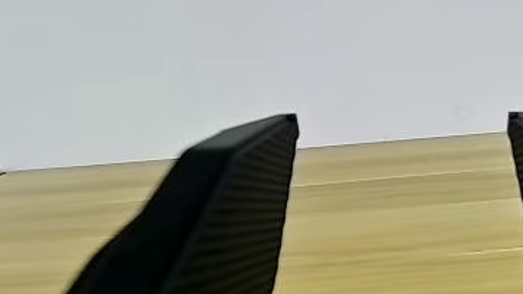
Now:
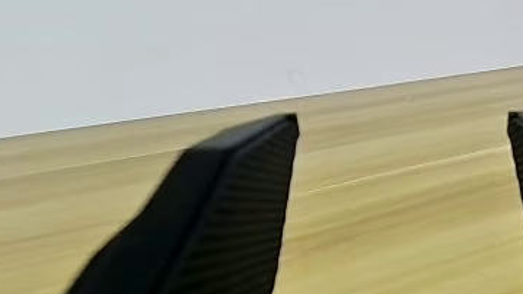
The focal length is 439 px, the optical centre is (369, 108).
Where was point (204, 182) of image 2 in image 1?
on the gripper
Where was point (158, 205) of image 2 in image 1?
on the gripper
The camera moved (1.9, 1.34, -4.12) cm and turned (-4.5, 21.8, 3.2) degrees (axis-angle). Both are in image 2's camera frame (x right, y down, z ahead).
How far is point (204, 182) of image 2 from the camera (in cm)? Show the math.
In image 1: it moves with the camera, so can't triangulate
Depth ~ 6.5 cm
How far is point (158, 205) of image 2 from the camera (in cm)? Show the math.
In image 1: it moves with the camera, so can't triangulate
Depth ~ 6.2 cm
